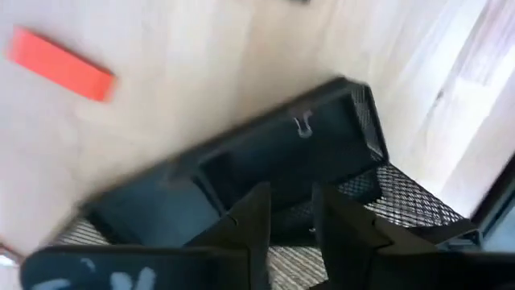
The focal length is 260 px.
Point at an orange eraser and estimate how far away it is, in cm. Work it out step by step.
Position in the image: (35, 52)
Edge pixels: (52, 80), (67, 51)
Size in pixels = √((67 − 52)² + (80 − 51)²) = 33 px
Actual size ≈ 1.9 cm
Depth = focal length × actual size / size in pixels = 260 × 1.9 / 33 = 15.0 cm
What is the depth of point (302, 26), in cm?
16.0
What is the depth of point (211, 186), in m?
0.146
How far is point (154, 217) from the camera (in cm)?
19.7
